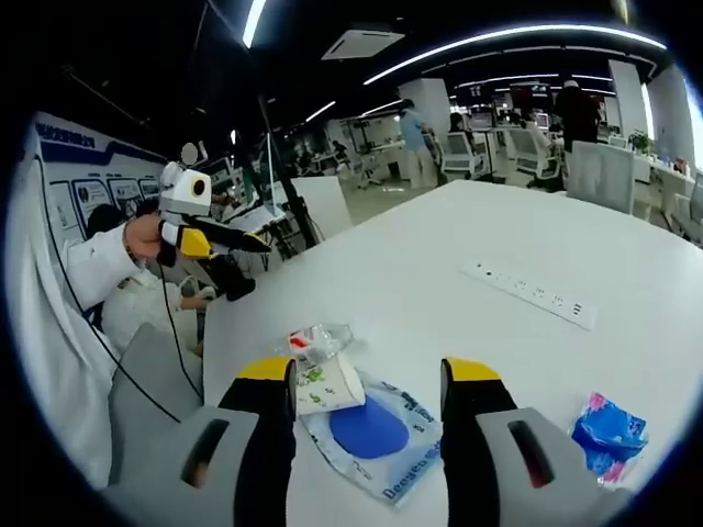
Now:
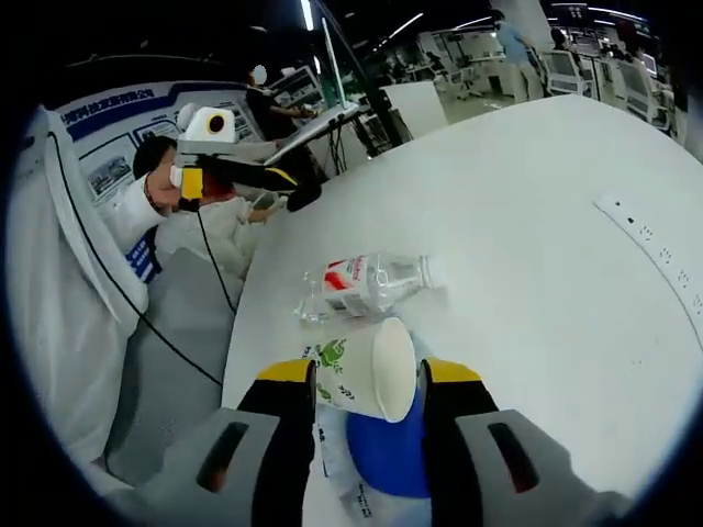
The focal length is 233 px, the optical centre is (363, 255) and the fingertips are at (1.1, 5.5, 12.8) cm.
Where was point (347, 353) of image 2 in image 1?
[325, 371]
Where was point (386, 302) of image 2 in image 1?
[332, 351]
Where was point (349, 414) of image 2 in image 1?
[331, 414]
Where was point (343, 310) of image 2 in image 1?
[304, 360]
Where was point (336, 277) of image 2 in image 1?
[298, 340]
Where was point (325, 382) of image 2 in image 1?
[315, 390]
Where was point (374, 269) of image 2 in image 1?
[321, 333]
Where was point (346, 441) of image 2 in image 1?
[333, 437]
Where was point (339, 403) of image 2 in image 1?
[325, 402]
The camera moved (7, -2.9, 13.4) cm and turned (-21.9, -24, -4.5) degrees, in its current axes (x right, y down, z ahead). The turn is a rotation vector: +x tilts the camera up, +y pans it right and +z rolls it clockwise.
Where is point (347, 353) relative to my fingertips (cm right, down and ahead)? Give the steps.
Match in image 1: (325, 371)
Lens distortion: too large to triangulate
Depth by eye ≈ 13.8 cm
Right of the camera ≈ -1.0 cm
Down from the camera ≈ 6.2 cm
From the fingertips = (right, down, depth) − fingertips = (-1.0, 6.2, 13.8) − (1.1, 5.5, 12.8) = (-2.1, 0.7, 1.0) cm
Between the fingers? maybe
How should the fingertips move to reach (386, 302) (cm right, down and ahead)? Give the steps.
Match in image 1: (332, 351)
Lens distortion: too large to triangulate
Depth by eye ≈ 20.8 cm
Right of the camera = (x − centre x) × depth / focal length = (386 − 363) × 20.8 / 233 = 2.1 cm
Down from the camera = (y − centre y) × depth / focal length = (302 − 255) × 20.8 / 233 = 4.2 cm
From the fingertips = (right, down, depth) − fingertips = (2.1, 4.2, 20.8) − (1.1, 5.5, 12.8) = (1.0, -1.3, 8.0) cm
Between the fingers? no
